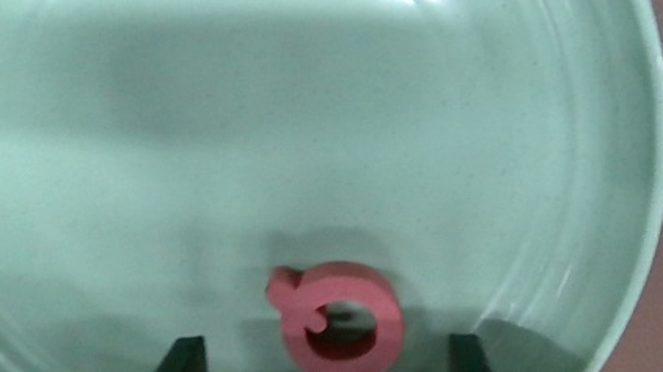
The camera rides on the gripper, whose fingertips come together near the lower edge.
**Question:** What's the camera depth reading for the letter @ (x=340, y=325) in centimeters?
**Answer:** Roughly 16.1 cm

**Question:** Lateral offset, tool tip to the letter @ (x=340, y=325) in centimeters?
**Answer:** Right 0.4 cm

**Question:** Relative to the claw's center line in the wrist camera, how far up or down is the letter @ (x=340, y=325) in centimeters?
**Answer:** Up 1.1 cm

